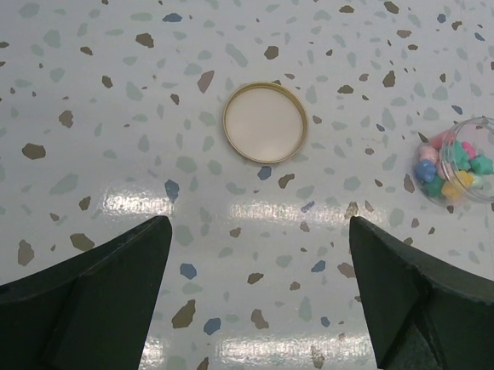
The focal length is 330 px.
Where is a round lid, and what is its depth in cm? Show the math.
Location: (265, 119)
Edge pixels: (223, 122), (307, 122)
Size in pixels = 307 - 223 = 84 px
Physical size ~ 8.6 cm
Distance = focal length * physical size / size in pixels = 330 * 8.6 / 84 = 33.8 cm
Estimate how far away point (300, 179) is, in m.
0.333
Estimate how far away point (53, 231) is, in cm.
27.7
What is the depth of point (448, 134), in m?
0.333
